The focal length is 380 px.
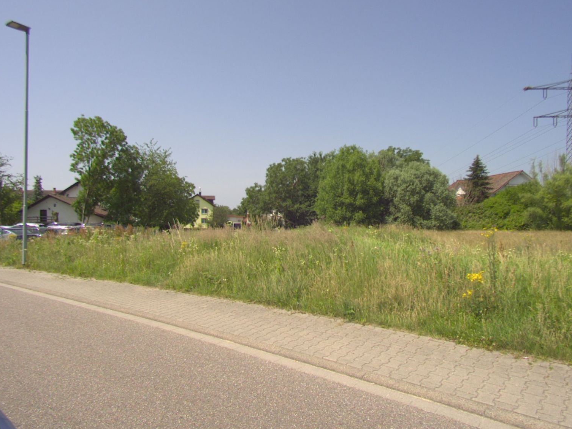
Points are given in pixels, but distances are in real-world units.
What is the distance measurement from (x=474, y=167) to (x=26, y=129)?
64.0 metres

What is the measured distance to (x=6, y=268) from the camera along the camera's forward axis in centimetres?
1243

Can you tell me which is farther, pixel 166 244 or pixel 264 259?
pixel 166 244

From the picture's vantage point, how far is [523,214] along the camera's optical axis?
179 ft

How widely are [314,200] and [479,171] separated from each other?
28.6m

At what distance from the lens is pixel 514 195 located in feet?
190

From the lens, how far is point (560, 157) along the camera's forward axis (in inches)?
2088

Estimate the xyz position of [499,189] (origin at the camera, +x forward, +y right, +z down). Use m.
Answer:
(70.21, 39.35, -4.53)

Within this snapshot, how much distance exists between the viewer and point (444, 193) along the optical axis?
4446 centimetres

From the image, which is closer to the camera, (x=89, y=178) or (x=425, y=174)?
(x=425, y=174)

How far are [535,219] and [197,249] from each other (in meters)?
55.2

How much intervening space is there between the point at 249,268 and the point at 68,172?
5206 centimetres

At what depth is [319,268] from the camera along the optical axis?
686cm

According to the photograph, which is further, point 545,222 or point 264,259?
point 545,222

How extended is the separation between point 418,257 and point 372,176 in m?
42.2

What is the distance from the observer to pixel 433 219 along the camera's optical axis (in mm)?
44486

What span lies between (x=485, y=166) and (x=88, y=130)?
59.8m

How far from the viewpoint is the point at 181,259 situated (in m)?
8.82

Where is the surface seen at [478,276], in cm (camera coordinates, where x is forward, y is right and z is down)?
(556, 281, 88)

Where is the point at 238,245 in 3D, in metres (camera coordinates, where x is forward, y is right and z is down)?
(9.09, -1.14, 0.73)

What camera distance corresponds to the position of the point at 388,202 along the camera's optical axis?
1972 inches

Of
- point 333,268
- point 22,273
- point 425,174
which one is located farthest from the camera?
point 425,174

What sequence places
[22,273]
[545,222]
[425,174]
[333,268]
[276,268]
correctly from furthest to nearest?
[545,222] → [425,174] → [22,273] → [276,268] → [333,268]
